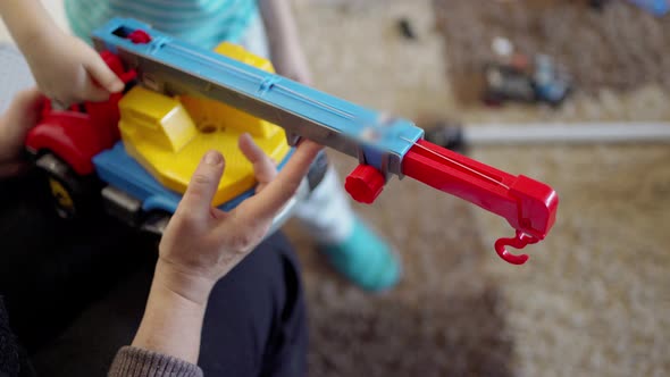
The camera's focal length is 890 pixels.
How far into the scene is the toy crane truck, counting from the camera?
That's 69.2 centimeters.
